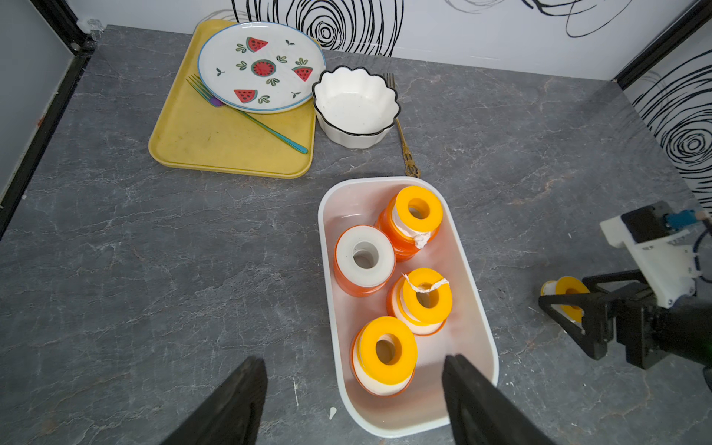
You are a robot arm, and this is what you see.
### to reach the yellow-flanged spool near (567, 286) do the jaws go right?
yes

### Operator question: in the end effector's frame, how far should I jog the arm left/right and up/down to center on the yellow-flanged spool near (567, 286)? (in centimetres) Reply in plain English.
To line the gripper up with the yellow-flanged spool near (567, 286) in its own frame, it should move 29.5 cm right and 13.8 cm down.

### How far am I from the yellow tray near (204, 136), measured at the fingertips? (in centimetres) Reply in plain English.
The gap from the gripper tips to the yellow tray near (204, 136) is around 39.5 cm.

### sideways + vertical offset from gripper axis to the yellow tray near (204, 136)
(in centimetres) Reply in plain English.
The sideways and vertical offset from the gripper's axis to the yellow tray near (204, 136) is 22.3 cm left and 3.0 cm up.

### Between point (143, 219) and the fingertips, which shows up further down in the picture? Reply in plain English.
The fingertips are further down in the picture.

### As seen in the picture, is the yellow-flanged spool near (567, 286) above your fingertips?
Yes.

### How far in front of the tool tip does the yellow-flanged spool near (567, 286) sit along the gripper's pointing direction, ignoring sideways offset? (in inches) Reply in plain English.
The forward distance from the fingertips along the tool axis to the yellow-flanged spool near (567, 286) is 8.2 in.

